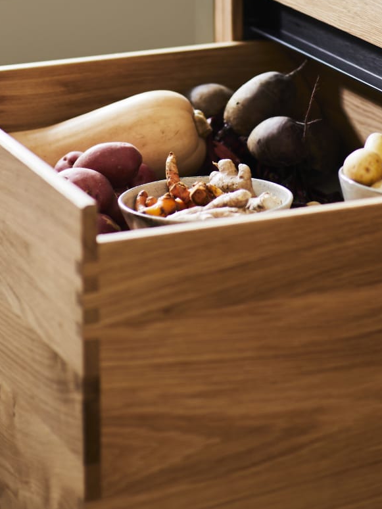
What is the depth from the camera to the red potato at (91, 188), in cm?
261.0
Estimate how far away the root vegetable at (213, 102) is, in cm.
283.5
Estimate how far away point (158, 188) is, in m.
2.611
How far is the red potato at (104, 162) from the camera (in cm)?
265.9
